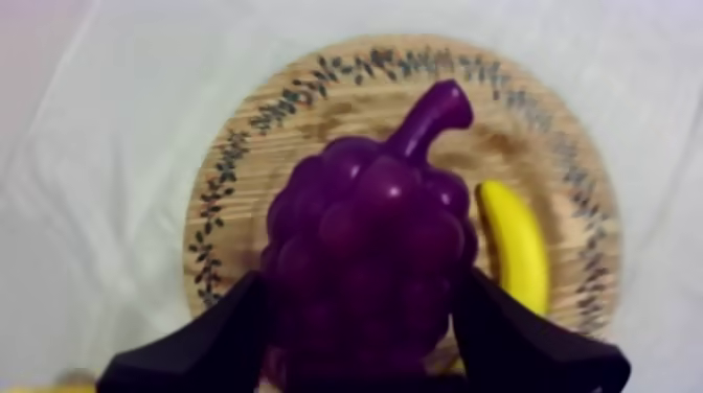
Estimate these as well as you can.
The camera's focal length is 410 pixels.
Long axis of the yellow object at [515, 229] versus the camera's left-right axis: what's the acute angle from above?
77°
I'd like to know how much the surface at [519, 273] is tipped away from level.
22°
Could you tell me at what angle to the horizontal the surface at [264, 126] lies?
8°
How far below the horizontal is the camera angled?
80°
